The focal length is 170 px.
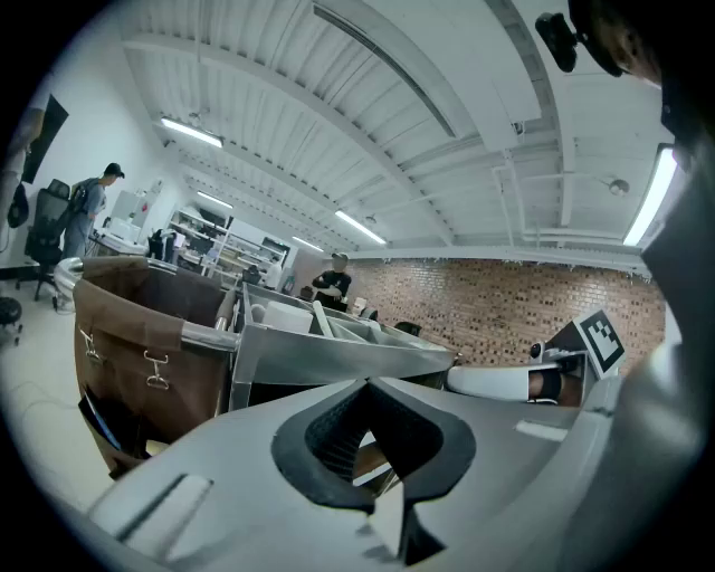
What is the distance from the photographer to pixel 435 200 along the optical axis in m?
2.181

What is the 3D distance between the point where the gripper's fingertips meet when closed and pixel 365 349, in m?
0.185

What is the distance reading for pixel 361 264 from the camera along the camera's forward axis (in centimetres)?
469.4

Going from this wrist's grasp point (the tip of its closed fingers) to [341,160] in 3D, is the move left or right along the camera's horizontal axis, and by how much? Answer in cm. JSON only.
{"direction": "left", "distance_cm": 26.1}

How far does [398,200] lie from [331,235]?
7.732 feet

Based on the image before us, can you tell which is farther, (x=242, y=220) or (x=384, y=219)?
(x=242, y=220)

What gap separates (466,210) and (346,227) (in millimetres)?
2739

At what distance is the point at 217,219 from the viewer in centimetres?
369.5

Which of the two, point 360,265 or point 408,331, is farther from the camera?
point 360,265

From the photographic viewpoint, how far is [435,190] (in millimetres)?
2003

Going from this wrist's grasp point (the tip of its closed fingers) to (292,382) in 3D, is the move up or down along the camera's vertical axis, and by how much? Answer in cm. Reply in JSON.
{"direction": "down", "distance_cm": 8.0}

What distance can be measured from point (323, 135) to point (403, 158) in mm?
1040

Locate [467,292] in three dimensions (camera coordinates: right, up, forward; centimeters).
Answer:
(166.1, -9.2, 233.5)

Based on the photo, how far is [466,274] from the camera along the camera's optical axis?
8.001ft

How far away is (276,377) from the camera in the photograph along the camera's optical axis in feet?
0.629

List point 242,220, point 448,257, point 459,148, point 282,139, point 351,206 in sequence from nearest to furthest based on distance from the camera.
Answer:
point 459,148 < point 282,139 < point 448,257 < point 351,206 < point 242,220

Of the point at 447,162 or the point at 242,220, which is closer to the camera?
the point at 447,162

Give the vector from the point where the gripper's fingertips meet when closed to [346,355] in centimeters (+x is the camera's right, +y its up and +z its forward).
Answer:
(-2.8, -5.9, 15.0)

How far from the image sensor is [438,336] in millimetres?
2454

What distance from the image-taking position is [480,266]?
228.6 cm

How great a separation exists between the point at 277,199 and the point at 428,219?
3.564 metres

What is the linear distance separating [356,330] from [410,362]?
0.754ft

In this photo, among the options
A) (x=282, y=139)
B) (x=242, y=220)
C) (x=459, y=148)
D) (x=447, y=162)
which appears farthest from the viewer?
(x=242, y=220)

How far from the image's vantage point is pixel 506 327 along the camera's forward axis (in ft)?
5.752

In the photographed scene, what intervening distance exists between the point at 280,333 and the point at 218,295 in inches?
16.80

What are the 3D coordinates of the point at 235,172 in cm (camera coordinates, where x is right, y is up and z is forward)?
(-277.0, 254.1, 283.5)

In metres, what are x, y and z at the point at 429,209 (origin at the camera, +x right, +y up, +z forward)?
(1.047, 1.148, 2.288)
